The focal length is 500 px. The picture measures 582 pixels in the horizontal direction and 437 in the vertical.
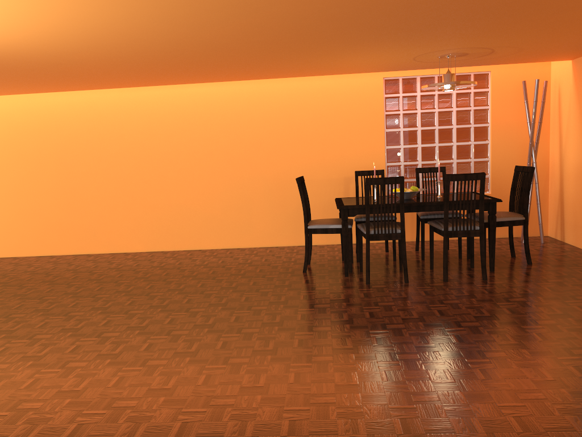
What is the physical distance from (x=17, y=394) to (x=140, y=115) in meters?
3.64

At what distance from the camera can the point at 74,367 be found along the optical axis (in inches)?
100

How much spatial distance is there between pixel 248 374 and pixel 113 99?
157 inches

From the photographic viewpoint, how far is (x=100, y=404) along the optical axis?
2155 millimetres

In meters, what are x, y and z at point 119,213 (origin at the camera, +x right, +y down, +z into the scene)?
(-1.89, -0.06, 5.53)

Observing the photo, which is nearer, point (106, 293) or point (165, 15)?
point (165, 15)

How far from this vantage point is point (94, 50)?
10.4 feet

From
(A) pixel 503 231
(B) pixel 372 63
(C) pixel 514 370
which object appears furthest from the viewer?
(A) pixel 503 231

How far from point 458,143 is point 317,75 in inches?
65.8

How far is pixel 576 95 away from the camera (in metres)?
4.59

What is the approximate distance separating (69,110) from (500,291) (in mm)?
4599

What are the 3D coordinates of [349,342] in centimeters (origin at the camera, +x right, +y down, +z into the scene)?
(31, 66, 269)

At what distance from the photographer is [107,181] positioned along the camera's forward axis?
5.49 m

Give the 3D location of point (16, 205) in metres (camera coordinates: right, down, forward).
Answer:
(-3.05, -0.15, 5.59)

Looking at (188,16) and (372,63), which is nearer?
(188,16)

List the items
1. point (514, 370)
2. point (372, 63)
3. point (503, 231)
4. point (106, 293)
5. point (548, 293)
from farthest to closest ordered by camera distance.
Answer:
point (503, 231), point (372, 63), point (106, 293), point (548, 293), point (514, 370)

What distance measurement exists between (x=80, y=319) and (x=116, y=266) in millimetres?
1642

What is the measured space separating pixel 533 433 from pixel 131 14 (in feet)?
8.07

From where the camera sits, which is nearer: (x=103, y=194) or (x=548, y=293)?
(x=548, y=293)

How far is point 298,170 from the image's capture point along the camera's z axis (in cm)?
535

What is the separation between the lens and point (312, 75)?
15.5 feet

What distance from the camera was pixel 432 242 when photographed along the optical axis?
411 cm

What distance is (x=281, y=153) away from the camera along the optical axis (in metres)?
5.34
